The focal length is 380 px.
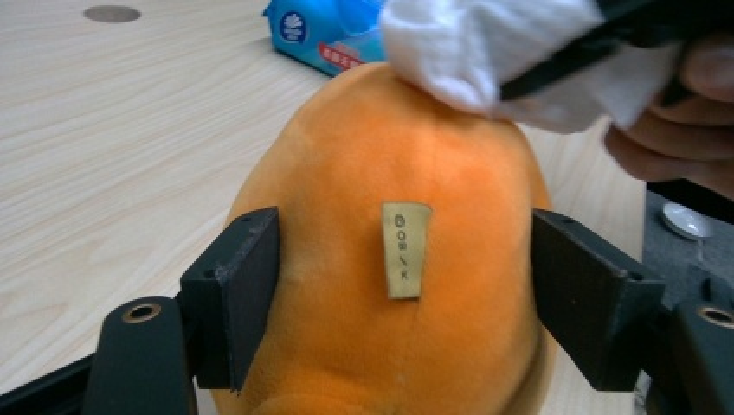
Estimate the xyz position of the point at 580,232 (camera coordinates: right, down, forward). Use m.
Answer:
(0.047, 0.005, 0.082)

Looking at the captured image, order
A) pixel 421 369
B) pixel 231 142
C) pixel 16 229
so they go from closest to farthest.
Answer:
pixel 421 369 < pixel 16 229 < pixel 231 142

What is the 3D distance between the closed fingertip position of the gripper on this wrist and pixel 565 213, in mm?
204

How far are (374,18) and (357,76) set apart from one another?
0.252 meters

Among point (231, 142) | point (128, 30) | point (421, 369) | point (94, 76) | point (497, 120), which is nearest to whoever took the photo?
point (421, 369)

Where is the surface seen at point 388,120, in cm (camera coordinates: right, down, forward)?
(0.5, -1.9, 8.3)

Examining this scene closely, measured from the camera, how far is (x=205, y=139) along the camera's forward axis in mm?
260

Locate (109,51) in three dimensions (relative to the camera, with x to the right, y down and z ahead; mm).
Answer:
(-224, -137, 324)

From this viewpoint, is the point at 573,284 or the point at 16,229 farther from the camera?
the point at 16,229

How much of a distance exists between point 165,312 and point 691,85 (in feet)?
0.481

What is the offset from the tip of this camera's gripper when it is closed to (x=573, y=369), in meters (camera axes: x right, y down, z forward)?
(0.092, 0.072, 0.069)

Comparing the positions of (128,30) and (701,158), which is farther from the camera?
(128,30)

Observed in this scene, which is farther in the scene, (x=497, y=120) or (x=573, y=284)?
(x=497, y=120)

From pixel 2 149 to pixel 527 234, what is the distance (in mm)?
291

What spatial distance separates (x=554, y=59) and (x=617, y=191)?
0.873 feet

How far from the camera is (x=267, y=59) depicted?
361 mm

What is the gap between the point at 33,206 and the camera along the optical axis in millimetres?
198

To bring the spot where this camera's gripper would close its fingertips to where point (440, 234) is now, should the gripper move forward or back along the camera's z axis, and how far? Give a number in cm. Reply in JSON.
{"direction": "back", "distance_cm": 3.6}

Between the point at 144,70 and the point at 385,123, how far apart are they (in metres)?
0.311

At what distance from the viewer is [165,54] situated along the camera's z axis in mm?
335

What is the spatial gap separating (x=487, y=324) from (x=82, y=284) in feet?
0.600

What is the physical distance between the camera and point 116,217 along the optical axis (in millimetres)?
202

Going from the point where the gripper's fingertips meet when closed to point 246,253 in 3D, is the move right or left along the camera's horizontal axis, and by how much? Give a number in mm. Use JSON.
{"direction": "left", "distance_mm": 33}

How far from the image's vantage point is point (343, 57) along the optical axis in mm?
330

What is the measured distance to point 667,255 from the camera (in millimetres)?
1221

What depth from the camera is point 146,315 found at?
0.063m

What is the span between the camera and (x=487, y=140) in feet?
0.285
